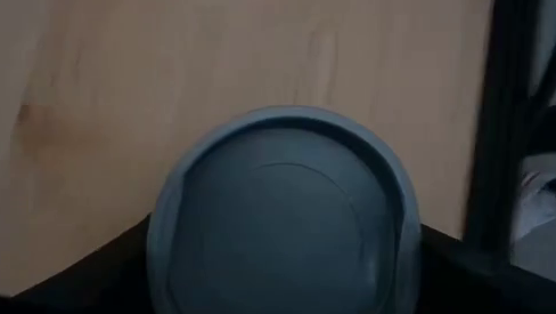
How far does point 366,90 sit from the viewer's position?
0.135 metres

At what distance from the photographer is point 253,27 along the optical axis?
5.04 inches

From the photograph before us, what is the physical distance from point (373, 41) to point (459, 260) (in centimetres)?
8.8

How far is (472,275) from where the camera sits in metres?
0.071

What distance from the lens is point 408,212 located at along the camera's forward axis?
9.0 centimetres

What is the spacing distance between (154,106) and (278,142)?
0.050 metres

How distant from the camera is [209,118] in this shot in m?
0.121

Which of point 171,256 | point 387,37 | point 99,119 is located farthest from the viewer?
point 387,37

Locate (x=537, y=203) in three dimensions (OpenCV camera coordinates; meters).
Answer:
(0.095, 0.017, 0.142)

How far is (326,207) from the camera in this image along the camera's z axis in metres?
0.091

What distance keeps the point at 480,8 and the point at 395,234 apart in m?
0.106

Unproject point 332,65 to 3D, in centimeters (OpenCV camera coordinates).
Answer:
(1.9, -3.2, 13.3)

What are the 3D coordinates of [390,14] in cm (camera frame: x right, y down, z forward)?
(4.1, -5.3, 14.1)

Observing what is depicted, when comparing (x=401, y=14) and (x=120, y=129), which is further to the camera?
(x=401, y=14)

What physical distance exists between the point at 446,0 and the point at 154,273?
0.467 ft

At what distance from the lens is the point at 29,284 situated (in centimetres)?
10.3

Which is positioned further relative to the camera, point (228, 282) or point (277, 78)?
point (277, 78)

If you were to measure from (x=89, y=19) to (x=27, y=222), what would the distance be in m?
0.066

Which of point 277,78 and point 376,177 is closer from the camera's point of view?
point 376,177

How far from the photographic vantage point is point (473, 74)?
0.479 feet

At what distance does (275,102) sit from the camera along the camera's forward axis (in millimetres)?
127

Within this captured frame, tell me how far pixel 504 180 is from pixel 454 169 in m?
0.018

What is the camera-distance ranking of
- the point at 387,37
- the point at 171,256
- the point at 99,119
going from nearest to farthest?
the point at 171,256, the point at 99,119, the point at 387,37
